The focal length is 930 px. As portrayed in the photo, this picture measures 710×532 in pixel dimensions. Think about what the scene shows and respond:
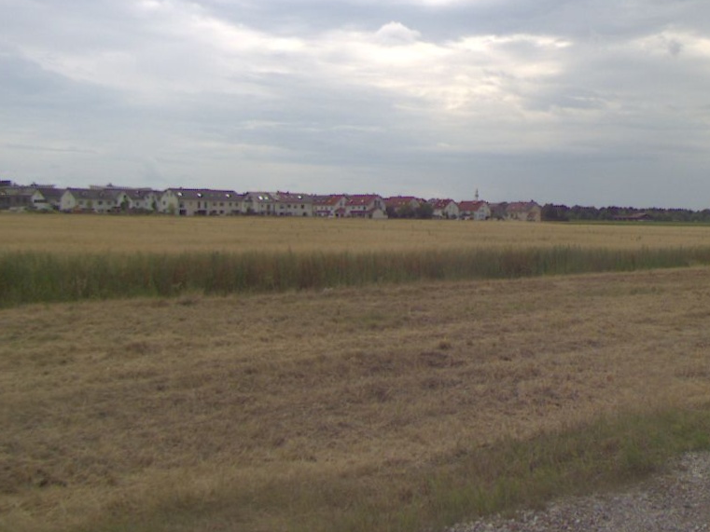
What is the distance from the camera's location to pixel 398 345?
1197cm

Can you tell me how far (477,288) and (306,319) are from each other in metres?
7.71

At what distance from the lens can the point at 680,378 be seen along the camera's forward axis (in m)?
9.53

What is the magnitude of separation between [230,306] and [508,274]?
12732 mm

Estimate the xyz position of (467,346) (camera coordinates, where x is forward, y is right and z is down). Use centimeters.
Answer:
(1237, 153, 104)

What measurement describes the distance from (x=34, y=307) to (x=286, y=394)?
8942 mm

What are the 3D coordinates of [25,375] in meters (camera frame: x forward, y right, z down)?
(10.15, -3.41, 1.09)

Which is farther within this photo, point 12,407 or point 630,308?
point 630,308

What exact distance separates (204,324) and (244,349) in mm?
2172

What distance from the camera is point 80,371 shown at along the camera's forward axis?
400 inches

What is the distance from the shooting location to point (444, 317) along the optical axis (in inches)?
627

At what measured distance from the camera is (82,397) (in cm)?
866

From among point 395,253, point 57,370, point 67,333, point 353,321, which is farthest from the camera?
point 395,253

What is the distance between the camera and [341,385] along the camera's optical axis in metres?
8.86

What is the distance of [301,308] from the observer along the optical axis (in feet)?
53.6

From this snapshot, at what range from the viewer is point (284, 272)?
22.1m

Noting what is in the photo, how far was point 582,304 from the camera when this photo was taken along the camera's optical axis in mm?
18059

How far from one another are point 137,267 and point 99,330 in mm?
6184

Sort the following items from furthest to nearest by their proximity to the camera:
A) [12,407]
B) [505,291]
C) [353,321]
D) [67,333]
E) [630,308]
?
[505,291], [630,308], [353,321], [67,333], [12,407]

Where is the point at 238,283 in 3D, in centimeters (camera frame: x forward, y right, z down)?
(2117, -256, 38)

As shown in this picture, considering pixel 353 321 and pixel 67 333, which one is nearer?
pixel 67 333

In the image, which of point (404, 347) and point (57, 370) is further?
point (404, 347)

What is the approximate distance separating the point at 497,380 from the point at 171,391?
315cm
